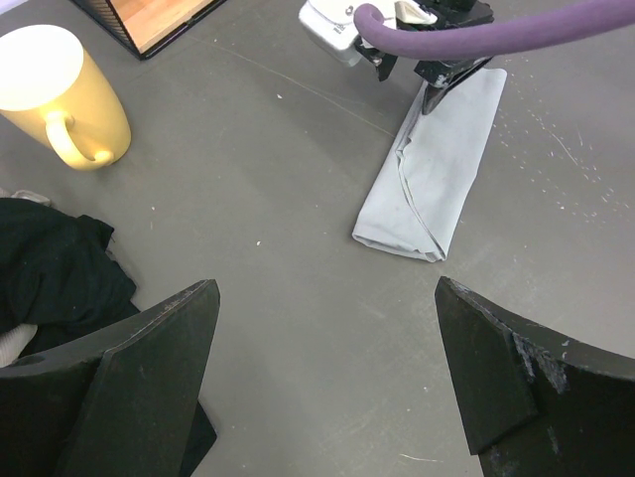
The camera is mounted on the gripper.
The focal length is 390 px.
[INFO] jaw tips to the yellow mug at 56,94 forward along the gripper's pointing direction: 7.0 inches
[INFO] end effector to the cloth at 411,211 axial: 6.5 inches
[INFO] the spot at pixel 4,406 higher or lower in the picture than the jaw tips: lower
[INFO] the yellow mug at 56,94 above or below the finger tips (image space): above
